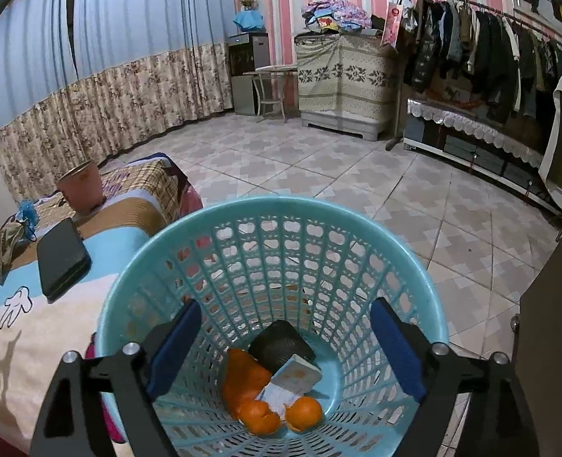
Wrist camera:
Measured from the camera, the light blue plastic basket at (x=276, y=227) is 0.25 meters away.
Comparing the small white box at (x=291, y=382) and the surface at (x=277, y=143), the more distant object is the surface at (x=277, y=143).
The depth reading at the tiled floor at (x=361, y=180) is 1.26 meters.
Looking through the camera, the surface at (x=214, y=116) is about 2.74 meters away.
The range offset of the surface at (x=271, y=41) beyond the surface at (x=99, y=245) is 1.94 meters.
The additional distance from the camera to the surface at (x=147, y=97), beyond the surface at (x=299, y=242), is 1.74 meters.
